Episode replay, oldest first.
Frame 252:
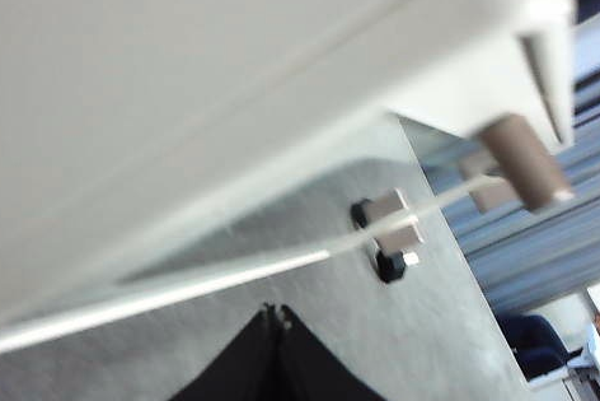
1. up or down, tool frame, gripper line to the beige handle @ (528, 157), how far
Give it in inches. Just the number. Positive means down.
-1.0
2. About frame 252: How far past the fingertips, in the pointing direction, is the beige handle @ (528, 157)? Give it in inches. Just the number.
2.2
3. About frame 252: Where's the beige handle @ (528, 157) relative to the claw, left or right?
right
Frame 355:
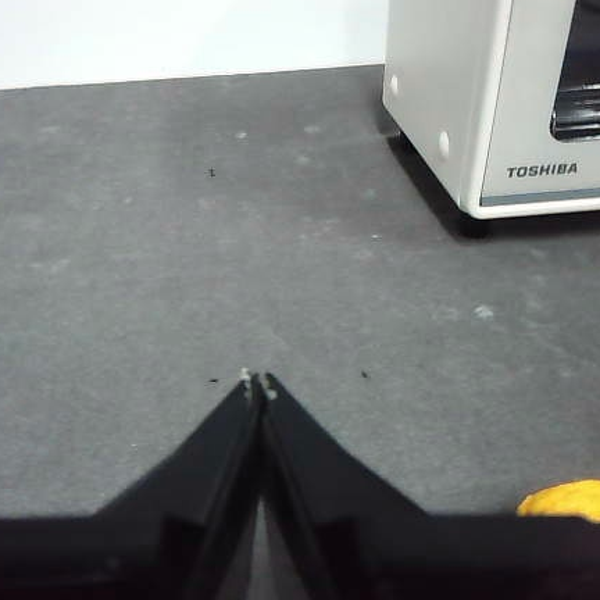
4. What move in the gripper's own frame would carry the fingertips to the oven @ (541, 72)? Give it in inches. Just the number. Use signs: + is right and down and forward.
[+5.7, -2.0, +9.4]
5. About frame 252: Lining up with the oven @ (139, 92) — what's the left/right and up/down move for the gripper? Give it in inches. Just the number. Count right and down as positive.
[-1.0, -2.1]
